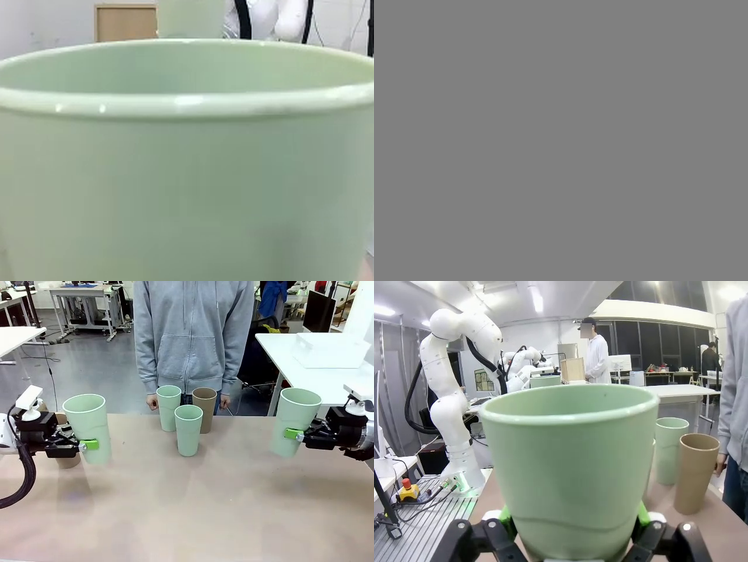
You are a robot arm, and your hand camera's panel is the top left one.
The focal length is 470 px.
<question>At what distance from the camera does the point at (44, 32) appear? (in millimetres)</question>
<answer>3581 mm</answer>
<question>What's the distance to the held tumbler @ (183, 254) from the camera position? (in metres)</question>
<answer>0.060 m</answer>
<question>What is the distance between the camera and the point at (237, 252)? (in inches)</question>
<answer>2.4 in</answer>
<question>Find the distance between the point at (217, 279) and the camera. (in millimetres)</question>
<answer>62 mm</answer>
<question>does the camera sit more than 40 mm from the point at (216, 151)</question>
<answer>yes</answer>
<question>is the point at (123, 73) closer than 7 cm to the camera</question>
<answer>no</answer>
